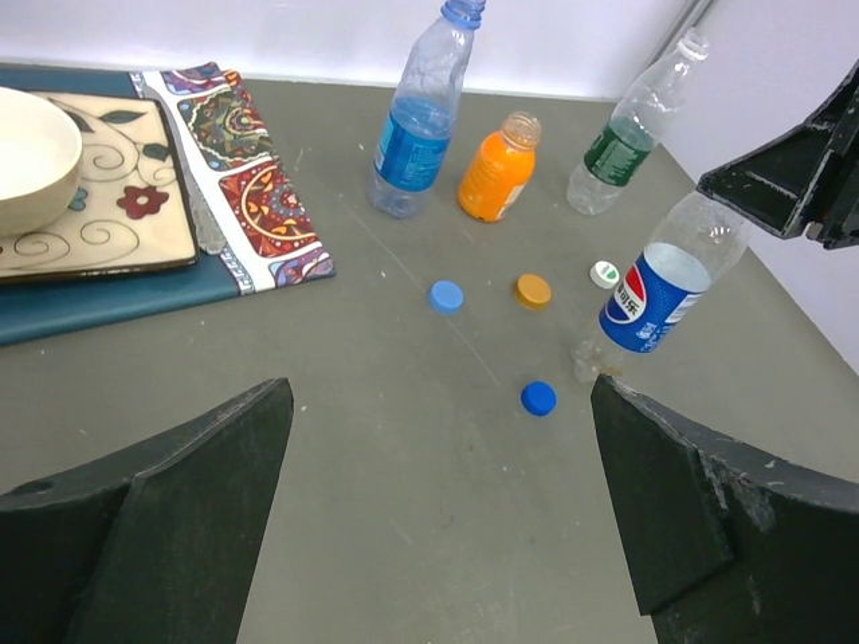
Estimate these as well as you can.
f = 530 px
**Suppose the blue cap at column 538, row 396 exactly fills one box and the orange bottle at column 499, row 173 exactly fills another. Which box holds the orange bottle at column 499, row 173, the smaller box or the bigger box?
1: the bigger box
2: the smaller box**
1: the bigger box

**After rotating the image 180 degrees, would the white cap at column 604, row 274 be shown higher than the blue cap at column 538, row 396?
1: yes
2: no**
2: no

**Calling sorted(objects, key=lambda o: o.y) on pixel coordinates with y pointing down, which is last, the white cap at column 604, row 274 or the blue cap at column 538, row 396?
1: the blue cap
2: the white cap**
1: the blue cap

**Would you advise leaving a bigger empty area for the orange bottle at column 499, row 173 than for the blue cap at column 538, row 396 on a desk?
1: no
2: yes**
2: yes

